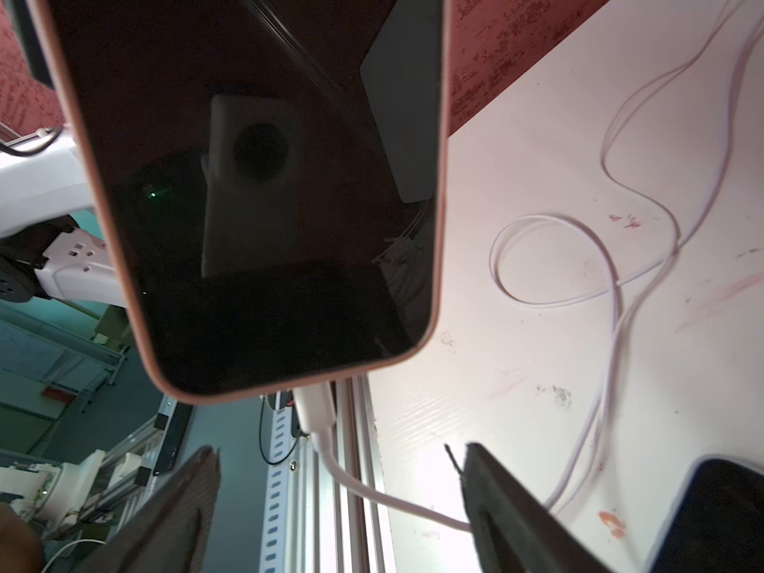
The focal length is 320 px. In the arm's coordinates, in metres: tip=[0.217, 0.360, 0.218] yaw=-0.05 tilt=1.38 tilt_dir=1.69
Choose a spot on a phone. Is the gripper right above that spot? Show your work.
Phone: at (708, 522)
Where the gripper would land: (336, 463)
Error right in the image ≈ 0.081 m
Error up in the image ≈ 0.009 m, after correcting for the viewing angle (in raw pixels, the point is below the landing spot)
Image right, in the arm's axes = (cos(yaw), sin(yaw)) = (cos(-0.05), sin(-0.05)) = (0.999, -0.050)
Image up, in the arm's axes = (-sin(yaw), cos(yaw)) = (0.050, 0.999)
Move = error right × image right + error up × image up = 0.081 × (0.999, -0.050) + 0.009 × (0.050, 0.999) = (0.081, 0.005) m
Target = tip + move = (0.217, 0.360) + (0.081, 0.005) = (0.298, 0.365) m
Distance to move = √(0.081² + 0.005²) = 0.081 m
Lined up (within 0.02 m)? 0.081 ≥ 0.02, so no
